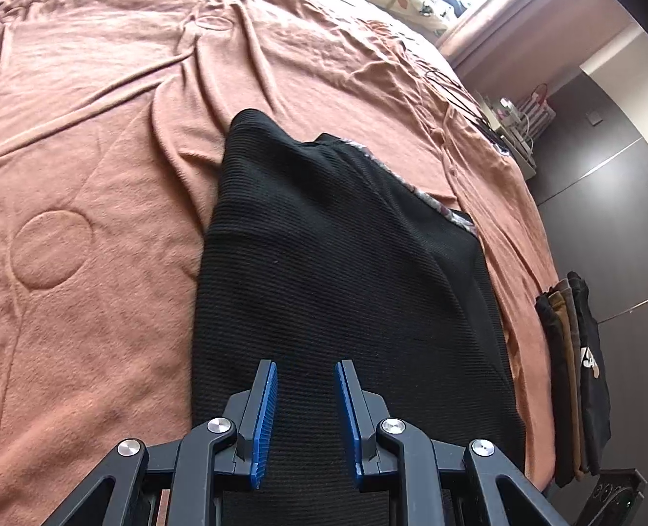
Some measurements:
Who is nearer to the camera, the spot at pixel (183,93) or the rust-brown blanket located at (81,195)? The rust-brown blanket located at (81,195).
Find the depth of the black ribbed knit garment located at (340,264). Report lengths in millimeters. 183 mm.
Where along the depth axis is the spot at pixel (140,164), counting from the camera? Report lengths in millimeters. 169 mm.
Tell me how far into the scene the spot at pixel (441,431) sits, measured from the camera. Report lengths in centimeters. 17.3 cm.
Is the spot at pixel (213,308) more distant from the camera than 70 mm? Yes.
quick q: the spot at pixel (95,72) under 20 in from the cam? Yes.
